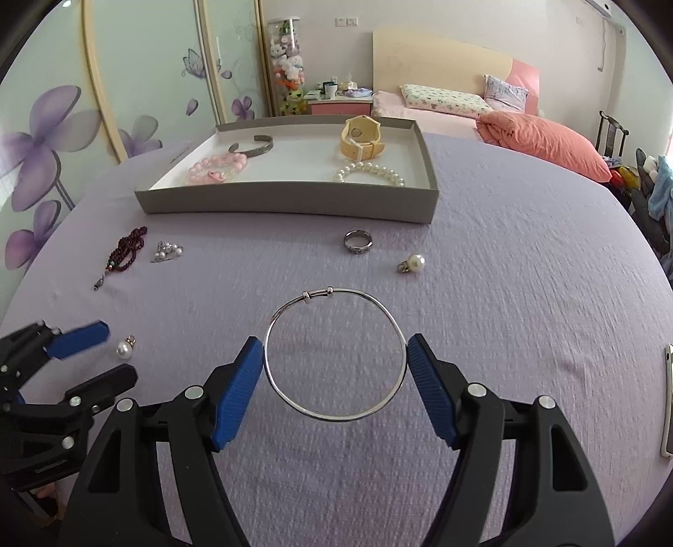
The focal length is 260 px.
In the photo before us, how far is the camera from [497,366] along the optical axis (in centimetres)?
12.9

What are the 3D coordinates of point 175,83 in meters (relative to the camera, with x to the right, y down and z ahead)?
(-0.768, -0.910, 0.810)

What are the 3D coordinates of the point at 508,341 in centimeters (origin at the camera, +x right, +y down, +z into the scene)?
(11.3, 4.5, 13.8)

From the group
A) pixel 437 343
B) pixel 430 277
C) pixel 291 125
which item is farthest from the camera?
pixel 291 125

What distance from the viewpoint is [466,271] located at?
0.178 m

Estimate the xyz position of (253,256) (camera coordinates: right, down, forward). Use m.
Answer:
(-0.064, -0.013, 0.195)

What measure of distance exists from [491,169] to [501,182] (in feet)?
0.115

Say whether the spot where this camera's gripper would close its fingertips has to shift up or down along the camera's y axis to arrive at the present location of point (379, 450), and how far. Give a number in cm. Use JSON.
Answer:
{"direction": "down", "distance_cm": 5.2}

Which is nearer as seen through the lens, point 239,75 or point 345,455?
point 345,455

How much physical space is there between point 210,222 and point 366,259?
0.154 m

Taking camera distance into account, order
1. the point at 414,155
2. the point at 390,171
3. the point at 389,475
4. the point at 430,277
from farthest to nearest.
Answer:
the point at 414,155 > the point at 390,171 > the point at 430,277 > the point at 389,475

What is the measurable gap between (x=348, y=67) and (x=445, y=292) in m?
2.211

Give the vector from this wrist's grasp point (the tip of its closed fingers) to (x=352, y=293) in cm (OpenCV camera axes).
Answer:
(1.0, -2.3, 3.9)

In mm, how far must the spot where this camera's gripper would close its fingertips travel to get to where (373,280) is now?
61

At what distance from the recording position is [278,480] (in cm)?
9.7

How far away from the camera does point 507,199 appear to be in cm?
24.1

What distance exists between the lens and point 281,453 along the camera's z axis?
0.350 feet

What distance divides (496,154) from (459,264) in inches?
11.25

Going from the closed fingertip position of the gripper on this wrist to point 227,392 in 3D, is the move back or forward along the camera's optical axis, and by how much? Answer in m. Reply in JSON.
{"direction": "back", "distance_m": 0.056}

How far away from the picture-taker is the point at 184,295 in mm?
173

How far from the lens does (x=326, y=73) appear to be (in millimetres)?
1665

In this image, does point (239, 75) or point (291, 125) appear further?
point (239, 75)

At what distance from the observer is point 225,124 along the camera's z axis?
354mm

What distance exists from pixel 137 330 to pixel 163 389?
5.9cm

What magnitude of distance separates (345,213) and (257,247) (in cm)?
7.8

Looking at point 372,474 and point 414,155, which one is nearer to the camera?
point 372,474

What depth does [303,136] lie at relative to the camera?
1.137 feet
